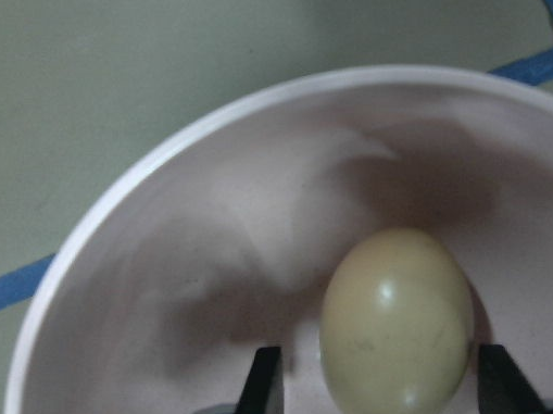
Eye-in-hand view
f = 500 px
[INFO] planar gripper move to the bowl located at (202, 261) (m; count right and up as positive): [-0.05, +0.04]
